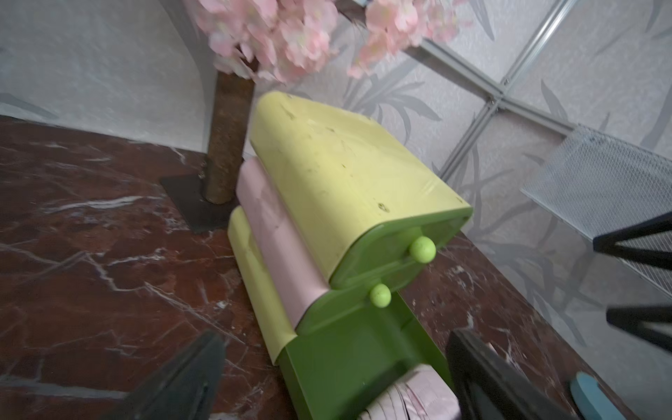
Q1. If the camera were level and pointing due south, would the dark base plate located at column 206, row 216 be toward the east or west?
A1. East.

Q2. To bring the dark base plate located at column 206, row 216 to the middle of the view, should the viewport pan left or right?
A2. Left.

